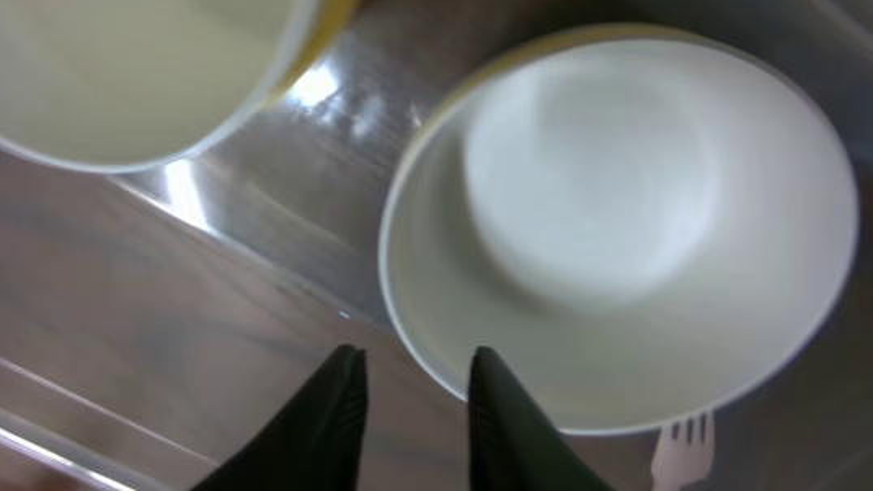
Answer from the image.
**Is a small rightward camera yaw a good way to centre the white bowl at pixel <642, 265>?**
yes

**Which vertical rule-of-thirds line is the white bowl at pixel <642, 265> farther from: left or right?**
left

